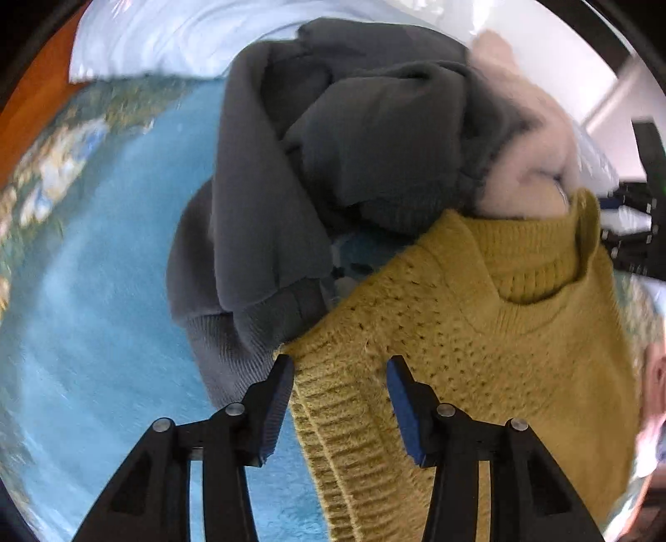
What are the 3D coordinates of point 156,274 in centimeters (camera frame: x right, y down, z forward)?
(-12.3, -1.1, 14.4)

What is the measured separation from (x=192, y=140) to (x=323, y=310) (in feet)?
0.707

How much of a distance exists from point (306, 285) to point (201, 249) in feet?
0.177

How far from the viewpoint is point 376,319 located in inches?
4.41

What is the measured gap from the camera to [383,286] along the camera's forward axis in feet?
0.375

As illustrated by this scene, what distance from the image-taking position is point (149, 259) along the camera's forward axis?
14.6 centimetres

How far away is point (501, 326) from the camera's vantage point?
0.410 ft

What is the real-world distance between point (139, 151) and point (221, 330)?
232mm

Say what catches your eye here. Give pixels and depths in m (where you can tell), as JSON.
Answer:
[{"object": "dark grey sweater", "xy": [333, 158]}, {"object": "blue bedspread", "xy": [104, 292]}, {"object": "mustard-yellow knitted sweater", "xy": [478, 333], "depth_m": 0.122}]

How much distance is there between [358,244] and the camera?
15.2 cm

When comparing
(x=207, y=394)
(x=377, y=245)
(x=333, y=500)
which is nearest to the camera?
(x=333, y=500)

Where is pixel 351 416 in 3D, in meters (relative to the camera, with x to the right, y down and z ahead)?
(0.006, 0.058, 0.106)

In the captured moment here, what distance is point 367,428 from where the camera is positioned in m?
0.105

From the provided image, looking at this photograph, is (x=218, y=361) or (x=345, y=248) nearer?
(x=218, y=361)

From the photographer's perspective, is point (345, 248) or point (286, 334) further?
point (345, 248)

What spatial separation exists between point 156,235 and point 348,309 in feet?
0.502

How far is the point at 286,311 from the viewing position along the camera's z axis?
112mm

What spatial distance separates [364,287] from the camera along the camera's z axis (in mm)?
114
